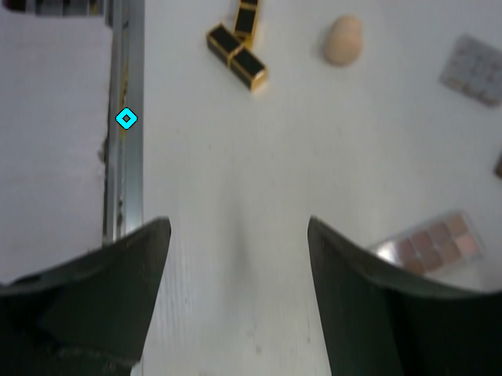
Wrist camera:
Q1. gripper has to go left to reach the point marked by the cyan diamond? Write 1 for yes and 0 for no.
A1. 1

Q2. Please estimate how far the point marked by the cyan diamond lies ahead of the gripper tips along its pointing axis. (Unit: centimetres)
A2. 19.0 centimeters

